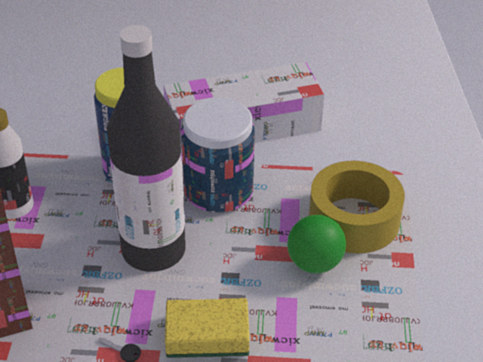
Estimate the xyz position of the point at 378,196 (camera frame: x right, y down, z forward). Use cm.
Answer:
(16.8, 1.9, 113.3)

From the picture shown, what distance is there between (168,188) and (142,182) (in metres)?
0.033

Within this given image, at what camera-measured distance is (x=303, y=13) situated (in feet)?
4.794

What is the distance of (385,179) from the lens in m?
1.111

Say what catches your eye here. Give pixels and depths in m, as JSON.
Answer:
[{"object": "key", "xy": [124, 350], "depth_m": 0.979}, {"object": "sponge", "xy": [207, 328], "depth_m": 0.970}]

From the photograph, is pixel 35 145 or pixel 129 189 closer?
pixel 129 189

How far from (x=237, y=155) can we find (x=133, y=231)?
0.151m

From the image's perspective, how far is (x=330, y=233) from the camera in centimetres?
102.6

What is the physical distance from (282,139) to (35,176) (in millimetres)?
327

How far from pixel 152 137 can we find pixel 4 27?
596mm

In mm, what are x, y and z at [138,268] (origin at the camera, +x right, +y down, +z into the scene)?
(-118, 100, 1065)

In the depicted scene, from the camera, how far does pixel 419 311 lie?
3.364ft

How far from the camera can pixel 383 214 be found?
3.503 ft

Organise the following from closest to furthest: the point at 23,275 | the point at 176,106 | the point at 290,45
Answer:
the point at 23,275 < the point at 176,106 < the point at 290,45

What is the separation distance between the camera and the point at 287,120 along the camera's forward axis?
48.04 inches

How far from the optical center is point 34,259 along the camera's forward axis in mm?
1077

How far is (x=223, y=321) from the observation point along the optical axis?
0.976 m

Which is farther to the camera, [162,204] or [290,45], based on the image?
[290,45]
